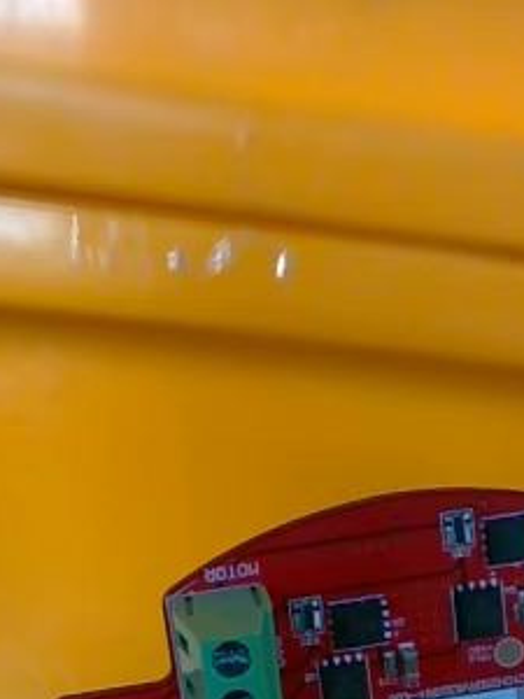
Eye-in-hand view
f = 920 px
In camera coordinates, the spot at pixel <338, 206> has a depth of 13.5cm.
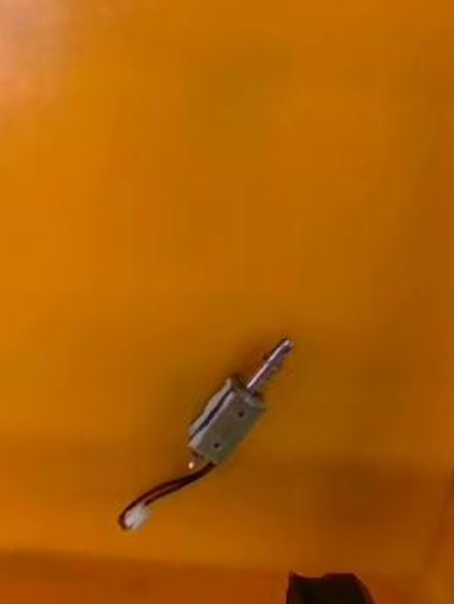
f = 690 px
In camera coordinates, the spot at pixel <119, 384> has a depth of 25.6cm.
